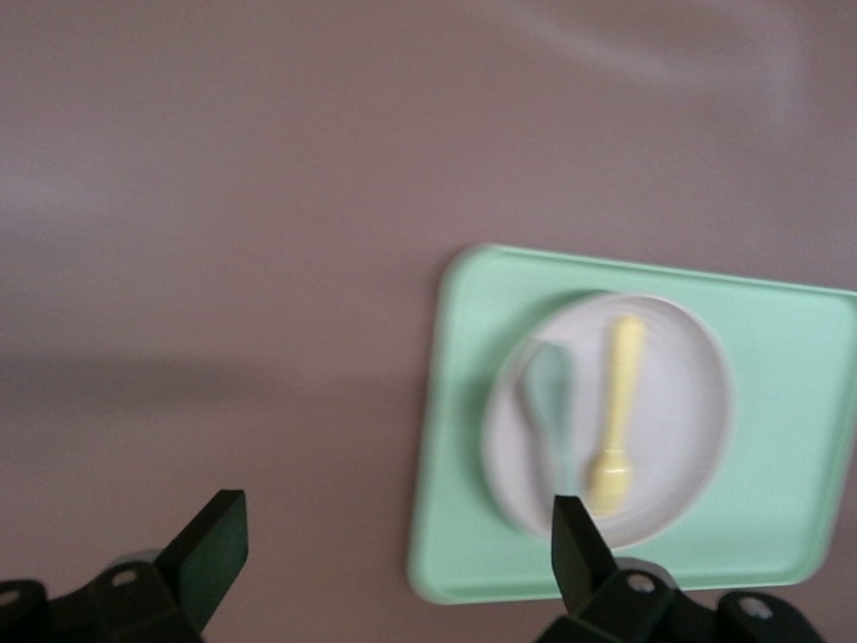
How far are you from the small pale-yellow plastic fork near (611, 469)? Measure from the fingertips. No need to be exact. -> about 269mm
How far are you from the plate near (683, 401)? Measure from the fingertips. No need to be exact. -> about 315mm
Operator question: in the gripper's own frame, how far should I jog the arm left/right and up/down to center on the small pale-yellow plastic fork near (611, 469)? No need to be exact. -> right: 143mm, then down: 63mm
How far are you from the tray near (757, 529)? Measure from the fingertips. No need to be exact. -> about 423mm
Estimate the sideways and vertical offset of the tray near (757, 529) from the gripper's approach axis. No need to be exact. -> right: 292mm, then down: 138mm
